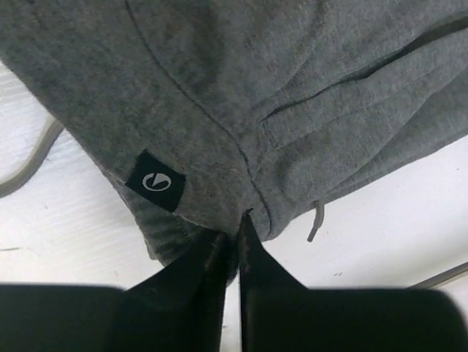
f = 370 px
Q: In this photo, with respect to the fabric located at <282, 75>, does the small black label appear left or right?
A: left
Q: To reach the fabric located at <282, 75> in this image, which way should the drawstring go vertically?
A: up
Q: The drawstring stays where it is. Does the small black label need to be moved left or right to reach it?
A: right
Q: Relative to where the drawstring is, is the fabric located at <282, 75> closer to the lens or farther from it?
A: closer
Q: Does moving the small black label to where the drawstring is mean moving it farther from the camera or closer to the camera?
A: farther
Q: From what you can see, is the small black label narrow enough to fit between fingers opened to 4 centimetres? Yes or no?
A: yes
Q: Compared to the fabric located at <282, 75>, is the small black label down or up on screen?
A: down
